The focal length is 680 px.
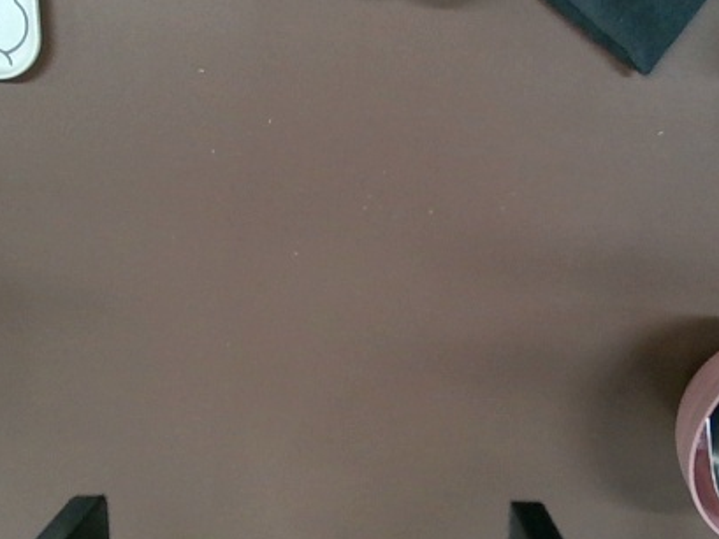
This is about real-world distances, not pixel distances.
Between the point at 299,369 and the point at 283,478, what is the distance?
113mm

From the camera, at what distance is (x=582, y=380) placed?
24.12 inches

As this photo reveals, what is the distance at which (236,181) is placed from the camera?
559mm

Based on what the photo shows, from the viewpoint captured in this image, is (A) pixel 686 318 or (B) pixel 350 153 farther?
(A) pixel 686 318

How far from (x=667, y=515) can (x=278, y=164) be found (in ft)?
1.631

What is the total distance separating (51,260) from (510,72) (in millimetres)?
411

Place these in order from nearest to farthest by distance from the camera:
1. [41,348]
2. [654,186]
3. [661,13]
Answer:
1. [661,13]
2. [654,186]
3. [41,348]

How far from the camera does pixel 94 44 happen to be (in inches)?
20.78

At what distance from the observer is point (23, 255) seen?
22.66 inches

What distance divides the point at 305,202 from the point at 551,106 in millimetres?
213

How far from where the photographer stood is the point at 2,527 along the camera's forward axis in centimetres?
65.2

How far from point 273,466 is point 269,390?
78mm

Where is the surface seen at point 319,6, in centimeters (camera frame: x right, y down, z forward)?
(-3.1, -20.3, 52.2)

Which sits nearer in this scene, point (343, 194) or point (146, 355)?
point (343, 194)

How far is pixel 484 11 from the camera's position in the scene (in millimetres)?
523

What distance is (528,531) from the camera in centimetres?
13.4

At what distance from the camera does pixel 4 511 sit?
0.647 meters

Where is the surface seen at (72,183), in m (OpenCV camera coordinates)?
(-0.236, -0.071, 0.558)

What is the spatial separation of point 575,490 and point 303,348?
0.968ft

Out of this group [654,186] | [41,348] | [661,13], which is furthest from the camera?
[41,348]

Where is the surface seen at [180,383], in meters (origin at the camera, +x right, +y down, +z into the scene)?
(-0.161, 0.102, 0.610)

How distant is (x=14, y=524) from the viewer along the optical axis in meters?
0.651

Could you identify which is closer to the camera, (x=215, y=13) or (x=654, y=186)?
(x=215, y=13)
